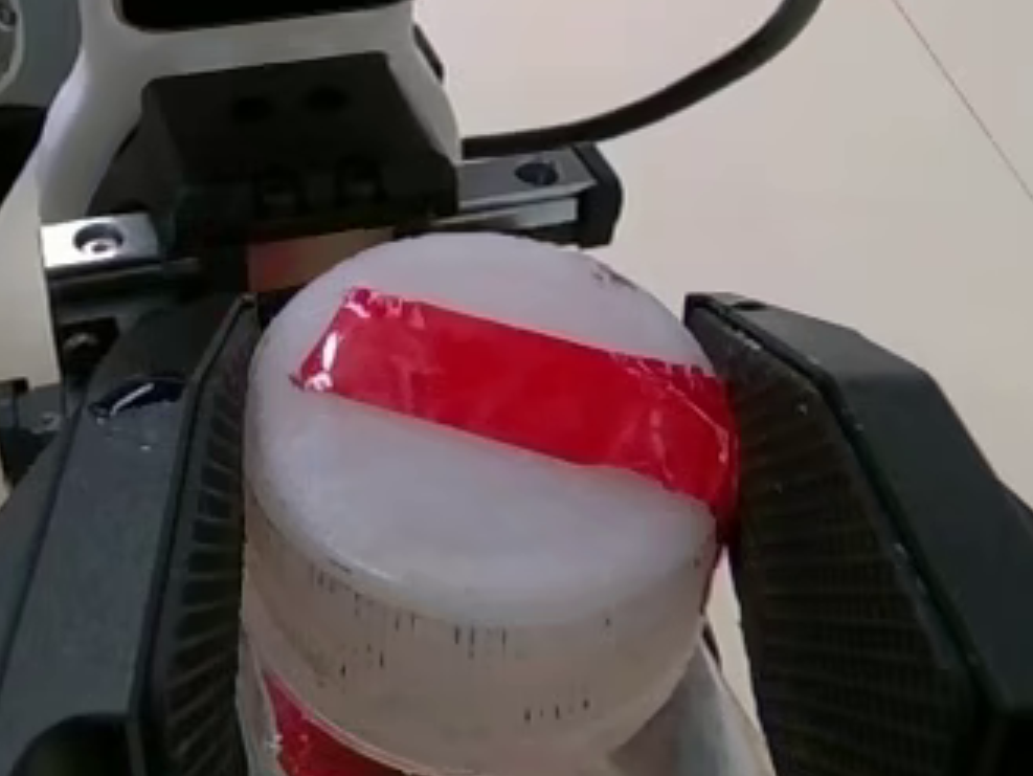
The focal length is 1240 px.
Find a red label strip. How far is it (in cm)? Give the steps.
Pixel: (557, 397)
Endpoints: (331, 325), (735, 452)
Size in the image = sqrt((735 - 331)^2 + (452 - 325)^2) = 423 px
Real size ≈ 3.1 cm
Distance = focal length * real size / size in the image = 1240 * 3.1 / 423 = 9.1 cm
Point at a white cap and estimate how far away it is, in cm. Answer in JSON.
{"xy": [472, 601], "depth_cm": 8.2}
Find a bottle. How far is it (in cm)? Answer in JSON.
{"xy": [513, 774], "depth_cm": 9.1}
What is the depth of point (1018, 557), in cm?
6.5
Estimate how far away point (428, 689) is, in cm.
8.7
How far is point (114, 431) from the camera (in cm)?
7.7
